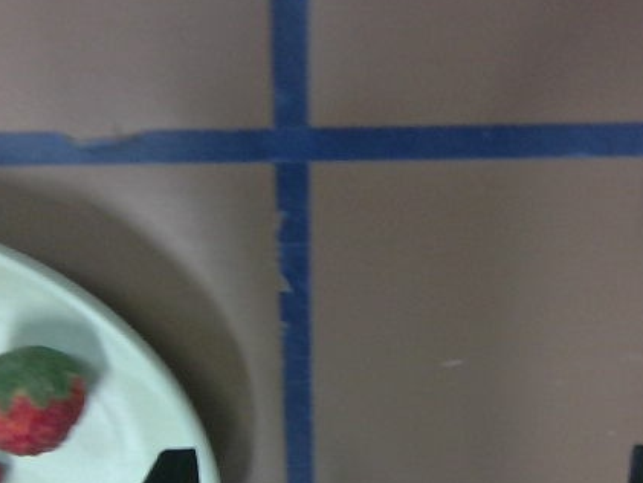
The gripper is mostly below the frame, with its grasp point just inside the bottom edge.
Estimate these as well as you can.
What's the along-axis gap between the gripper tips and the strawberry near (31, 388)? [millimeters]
41 millimeters

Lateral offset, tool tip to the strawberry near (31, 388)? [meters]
0.105 meters left

